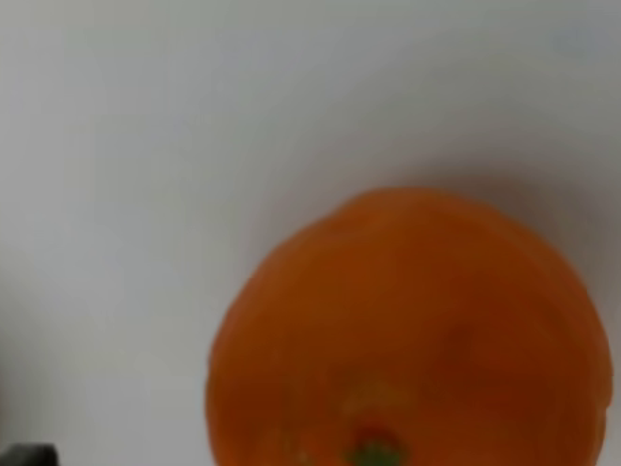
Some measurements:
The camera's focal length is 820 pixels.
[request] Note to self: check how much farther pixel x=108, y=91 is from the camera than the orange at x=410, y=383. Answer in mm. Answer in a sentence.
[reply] I'd say 47 millimeters.
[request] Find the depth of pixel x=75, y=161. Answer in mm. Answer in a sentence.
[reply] Pixel x=75, y=161 sits about 179 millimeters away.
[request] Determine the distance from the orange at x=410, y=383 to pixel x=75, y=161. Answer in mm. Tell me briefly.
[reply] 92 millimeters
